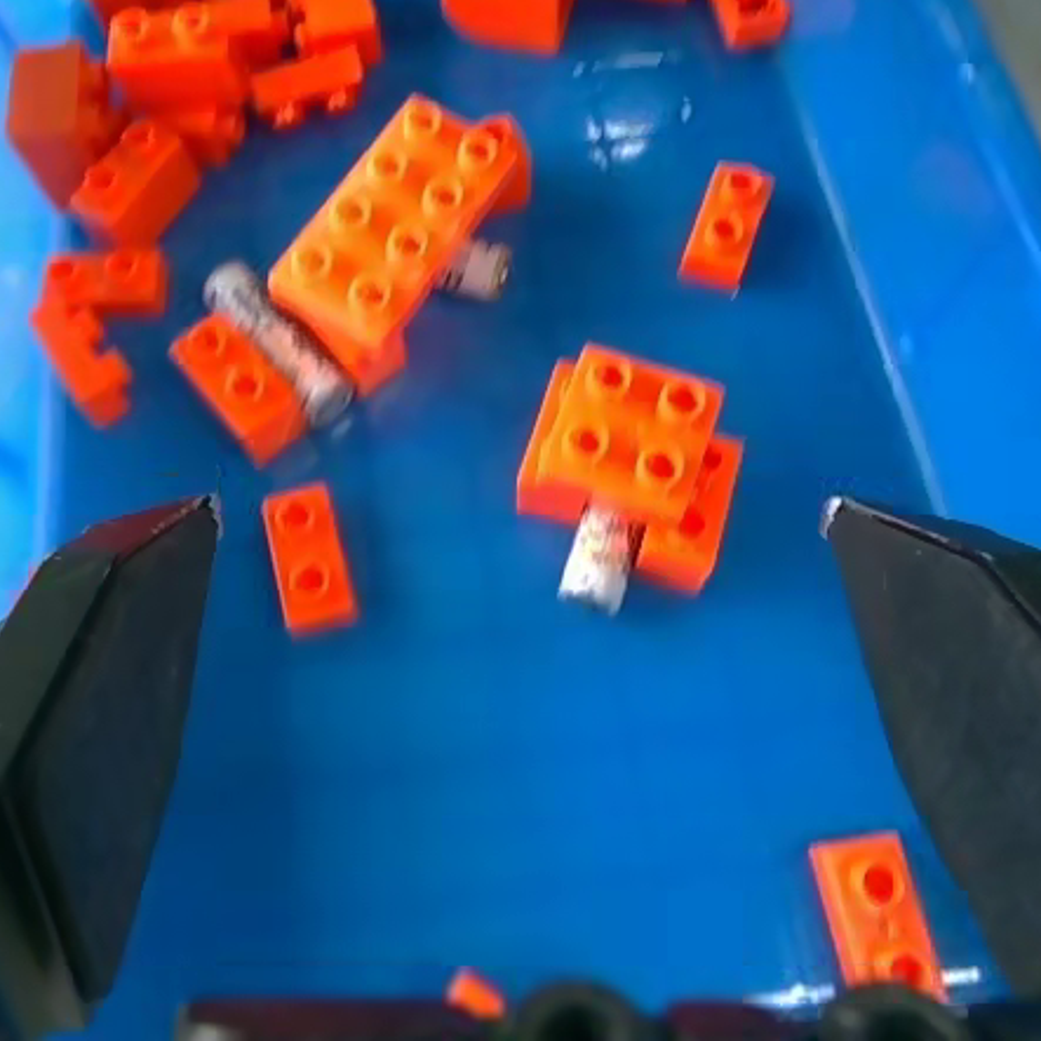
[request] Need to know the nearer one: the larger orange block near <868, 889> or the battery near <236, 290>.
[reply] The larger orange block.
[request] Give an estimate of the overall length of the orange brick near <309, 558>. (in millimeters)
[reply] 31 mm.
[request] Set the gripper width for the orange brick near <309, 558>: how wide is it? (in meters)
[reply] 0.015 m.
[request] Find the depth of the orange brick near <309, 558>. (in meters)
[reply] 0.201 m.
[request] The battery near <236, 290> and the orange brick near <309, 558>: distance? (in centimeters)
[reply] 7.0 cm.
